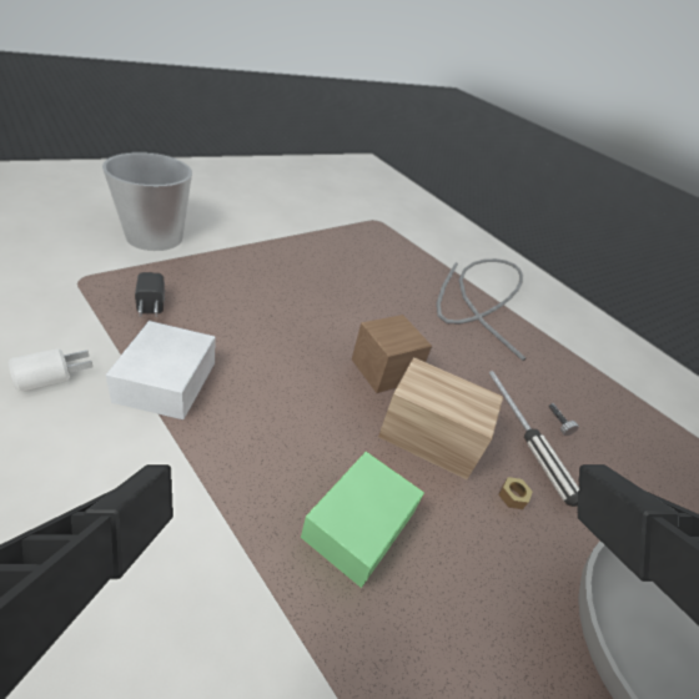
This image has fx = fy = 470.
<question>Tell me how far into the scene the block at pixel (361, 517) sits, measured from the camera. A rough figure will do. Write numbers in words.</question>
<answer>twenty-eight centimetres</answer>
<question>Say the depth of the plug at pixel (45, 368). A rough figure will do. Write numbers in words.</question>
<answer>thirty-three centimetres</answer>
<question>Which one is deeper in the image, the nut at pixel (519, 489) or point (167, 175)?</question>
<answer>point (167, 175)</answer>
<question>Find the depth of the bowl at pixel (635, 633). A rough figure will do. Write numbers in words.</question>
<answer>twenty-eight centimetres</answer>
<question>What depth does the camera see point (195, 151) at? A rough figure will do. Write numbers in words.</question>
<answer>two hundred sixty-three centimetres</answer>
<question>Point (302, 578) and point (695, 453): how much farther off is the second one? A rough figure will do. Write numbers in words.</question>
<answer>fifteen centimetres</answer>
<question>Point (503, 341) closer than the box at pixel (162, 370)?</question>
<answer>no</answer>
